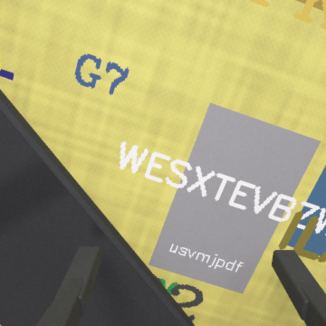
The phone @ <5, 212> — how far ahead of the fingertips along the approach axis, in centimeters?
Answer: 1.0 cm
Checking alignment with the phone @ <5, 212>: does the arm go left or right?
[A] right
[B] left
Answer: B
